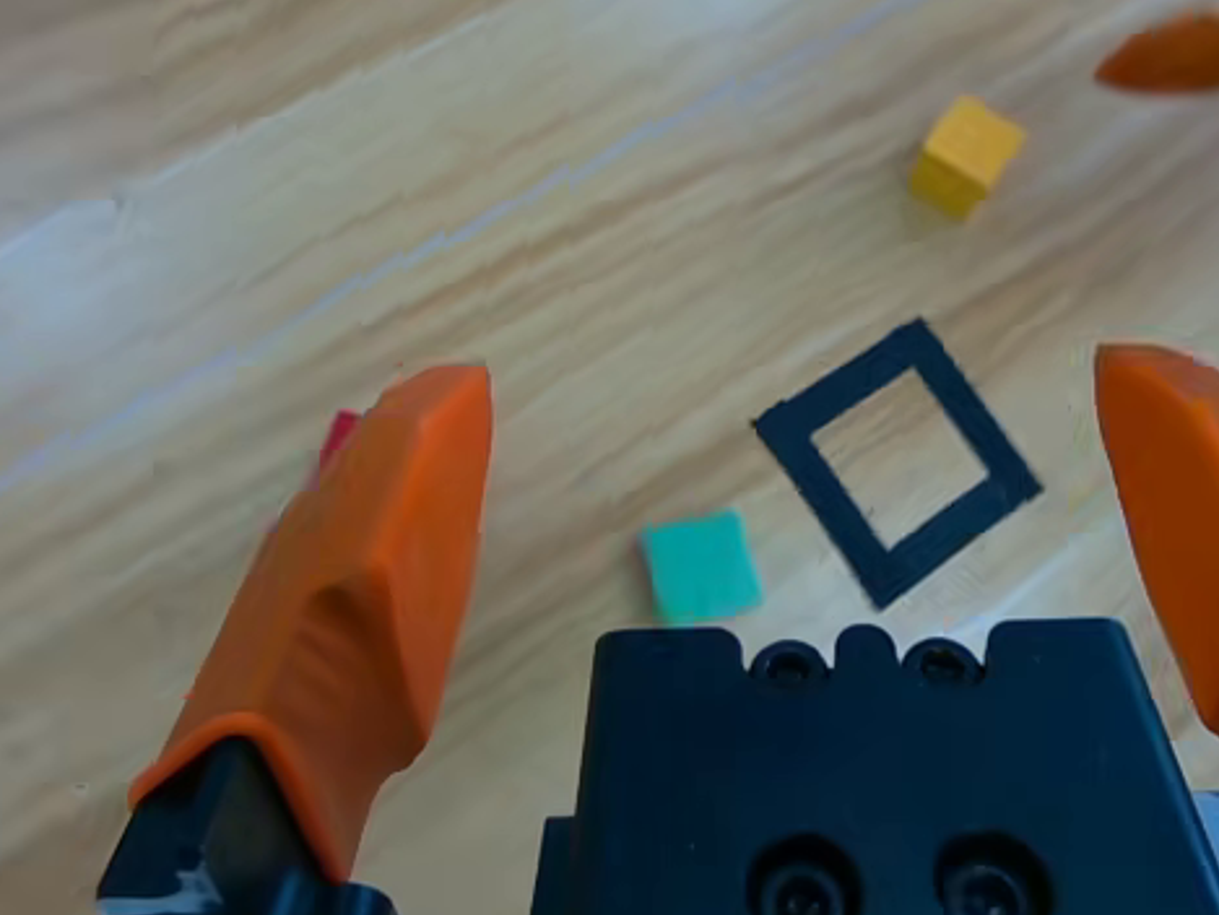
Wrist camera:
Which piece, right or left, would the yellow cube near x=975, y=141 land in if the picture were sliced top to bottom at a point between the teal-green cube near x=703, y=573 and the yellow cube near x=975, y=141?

right

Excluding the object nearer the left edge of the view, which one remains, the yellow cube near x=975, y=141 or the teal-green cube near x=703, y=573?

the yellow cube

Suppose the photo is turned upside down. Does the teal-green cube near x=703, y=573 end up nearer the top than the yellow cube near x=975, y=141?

yes

